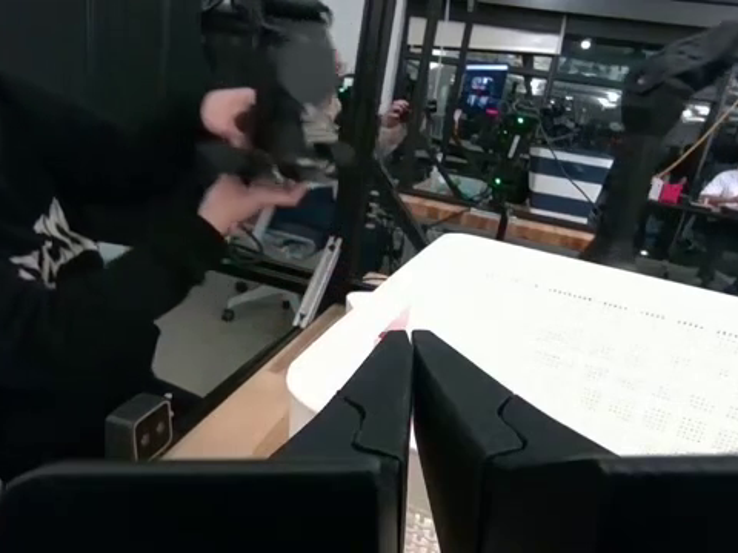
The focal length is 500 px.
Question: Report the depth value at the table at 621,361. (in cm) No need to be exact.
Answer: about 40cm

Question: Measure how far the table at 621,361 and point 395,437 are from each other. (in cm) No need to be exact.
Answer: about 40cm

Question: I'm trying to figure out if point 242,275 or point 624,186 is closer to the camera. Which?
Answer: point 624,186

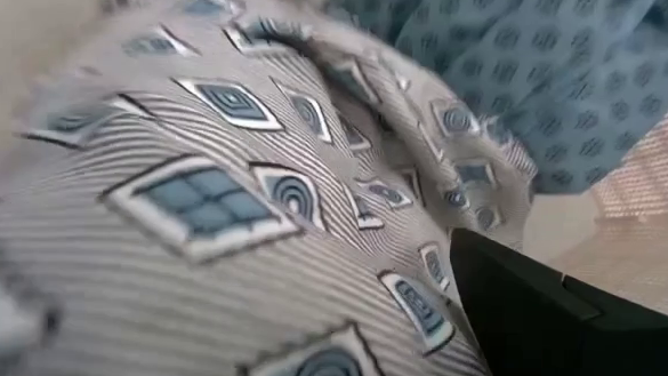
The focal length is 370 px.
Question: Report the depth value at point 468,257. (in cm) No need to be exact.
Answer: about 10cm

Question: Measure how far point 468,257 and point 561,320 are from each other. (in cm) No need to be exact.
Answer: about 3cm

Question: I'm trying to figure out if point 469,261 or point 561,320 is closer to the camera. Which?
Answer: point 561,320

